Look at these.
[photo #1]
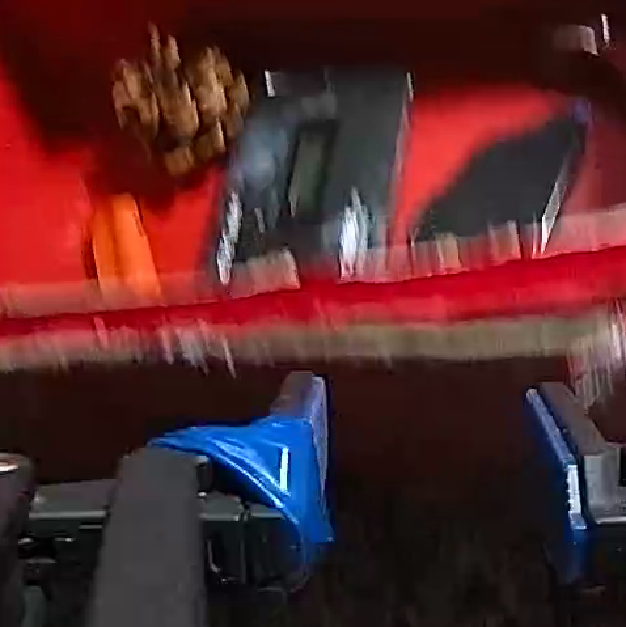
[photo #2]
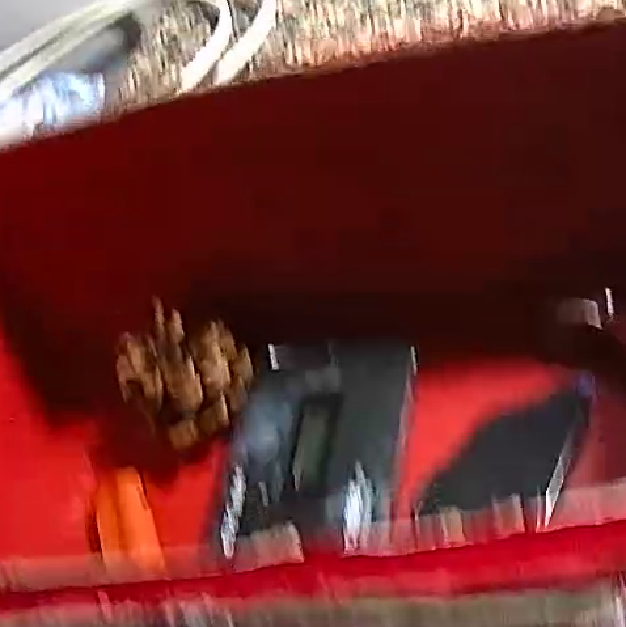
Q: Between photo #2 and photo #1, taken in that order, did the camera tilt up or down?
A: down
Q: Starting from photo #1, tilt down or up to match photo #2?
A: up
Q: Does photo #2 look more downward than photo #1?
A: no
